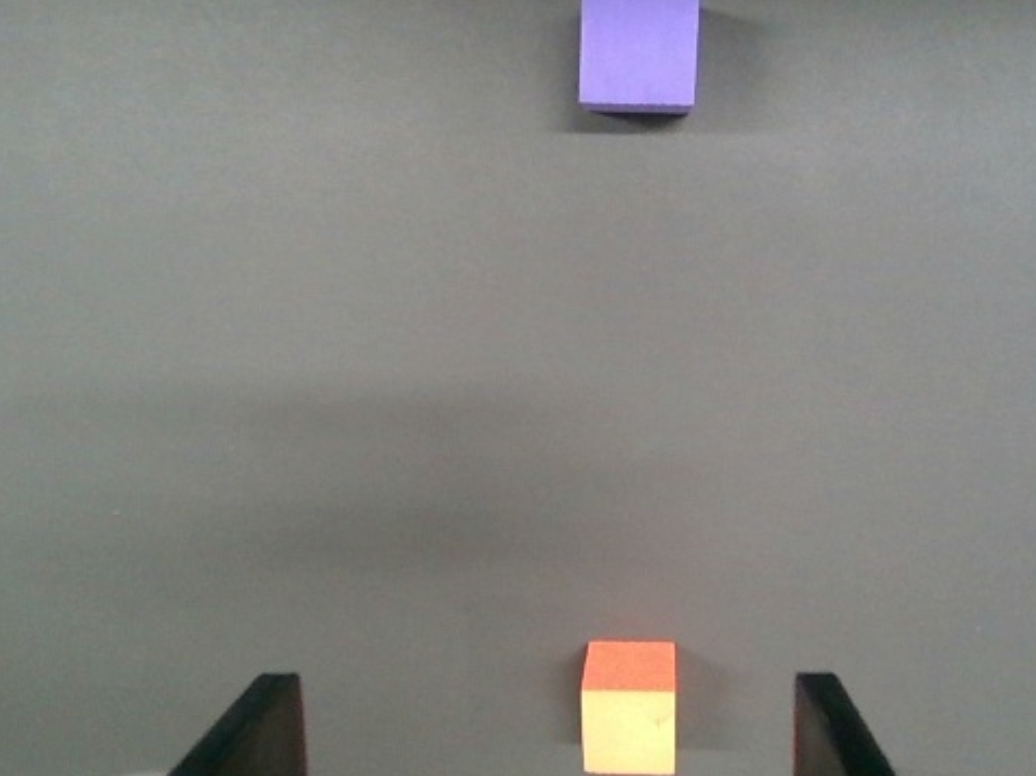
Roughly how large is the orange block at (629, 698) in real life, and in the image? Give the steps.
Physical size ~ 8.6 cm
Opposite edges: (629, 640), (629, 774)
Apparent size = 774 - 640 = 134 px
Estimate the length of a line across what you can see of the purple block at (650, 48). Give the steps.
Physical size ~ 6.2 cm
Opposite edges: (580, 48), (699, 48)
Apparent size = 699 - 580 = 119 px
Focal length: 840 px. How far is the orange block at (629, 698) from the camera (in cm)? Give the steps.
Distance from the camera = focal length * physical size / apparent size = 840 * 8.6 / 134 = 53.9 cm
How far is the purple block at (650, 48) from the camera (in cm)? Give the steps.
Distance from the camera = focal length * physical size / apparent size = 840 * 6.2 / 119 = 43.8 cm
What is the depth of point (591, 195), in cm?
51.2
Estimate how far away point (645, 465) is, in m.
0.55
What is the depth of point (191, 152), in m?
0.53
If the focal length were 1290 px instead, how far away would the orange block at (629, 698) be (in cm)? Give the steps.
Distance from the camera = focal length * physical size / apparent size = 1290 * 8.6 / 134 = 82.8 cm
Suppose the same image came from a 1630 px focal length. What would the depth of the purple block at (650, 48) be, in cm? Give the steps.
Distance from the camera = focal length * physical size / apparent size = 1630 * 6.2 / 119 = 84.9 cm
